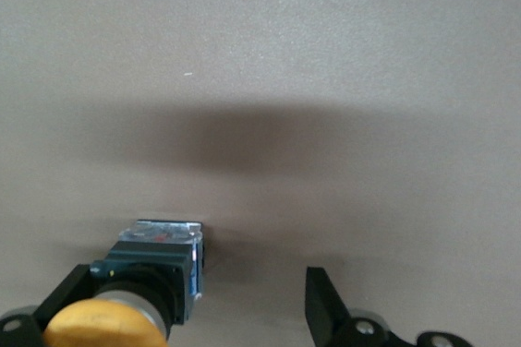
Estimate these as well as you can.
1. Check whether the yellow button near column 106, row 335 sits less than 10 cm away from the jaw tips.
yes
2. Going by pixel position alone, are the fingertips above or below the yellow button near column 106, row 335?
above
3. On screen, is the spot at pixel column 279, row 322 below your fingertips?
yes
